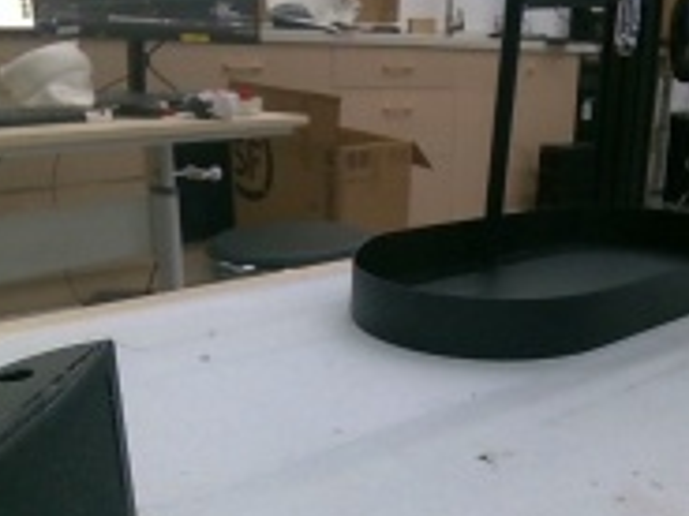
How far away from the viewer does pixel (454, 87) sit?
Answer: 3.02m
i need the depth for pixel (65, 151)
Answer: 1.47m
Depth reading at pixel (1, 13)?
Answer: 1.69m
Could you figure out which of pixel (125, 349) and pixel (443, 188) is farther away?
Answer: Pixel (443, 188)
